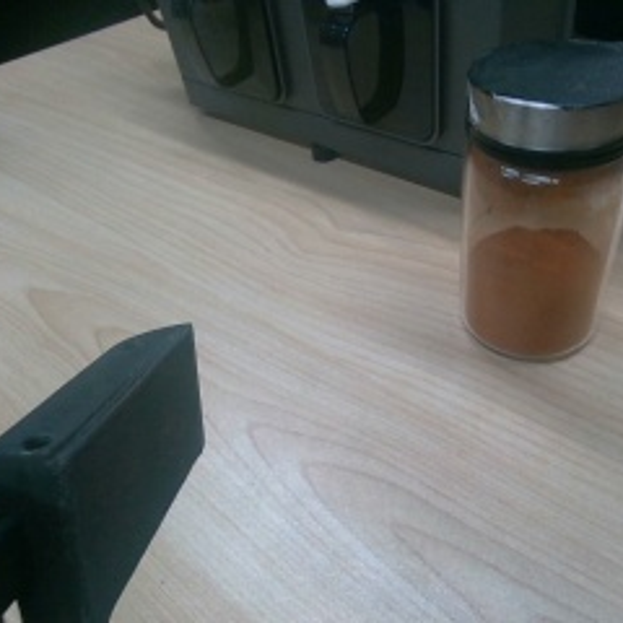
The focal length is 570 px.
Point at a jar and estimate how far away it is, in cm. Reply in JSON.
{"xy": [554, 89], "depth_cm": 17.0}
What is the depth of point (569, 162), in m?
0.174
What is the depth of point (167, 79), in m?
0.505
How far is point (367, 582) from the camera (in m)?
0.175
